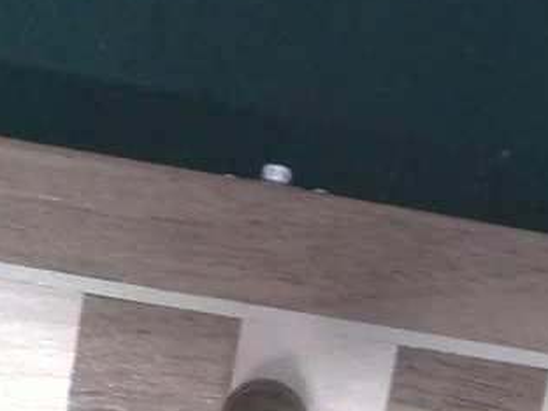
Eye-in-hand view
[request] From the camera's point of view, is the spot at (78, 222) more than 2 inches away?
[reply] Yes.
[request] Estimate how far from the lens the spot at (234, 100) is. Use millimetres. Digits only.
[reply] 155
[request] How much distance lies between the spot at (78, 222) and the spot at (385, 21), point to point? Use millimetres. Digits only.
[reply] 79
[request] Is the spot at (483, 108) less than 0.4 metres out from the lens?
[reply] Yes.
